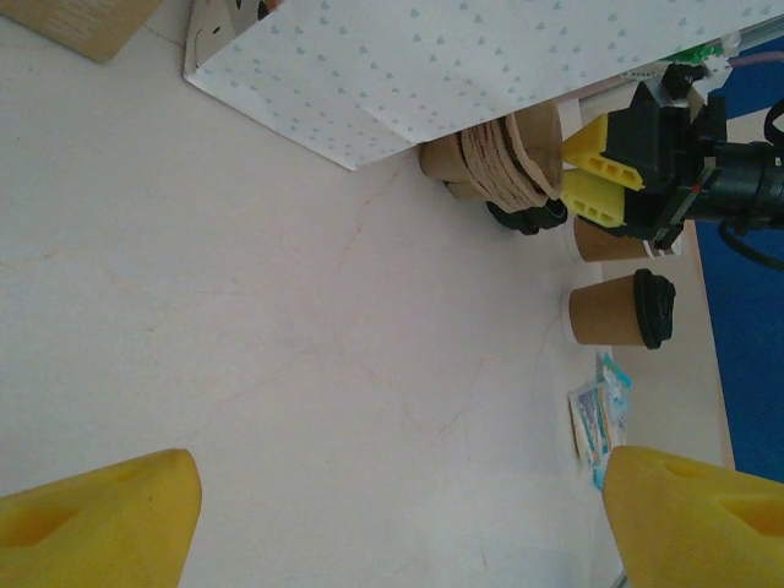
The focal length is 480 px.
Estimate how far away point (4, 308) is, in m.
0.153
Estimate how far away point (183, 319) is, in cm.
20.0
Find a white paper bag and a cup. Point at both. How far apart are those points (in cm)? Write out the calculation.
White paper bag: pixel (360, 80), depth ≈ 21.3 cm
Cup: pixel (625, 311), depth ≈ 50.5 cm
Offset in the image plane ≈ 28.3 cm
Depth offset = 50.5 − 21.3 = 29.2 cm
Distance = √(offset in the image plane² + depth offset²) = √(28.3² + 29.2²) = 40.7 cm
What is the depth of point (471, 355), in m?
0.382
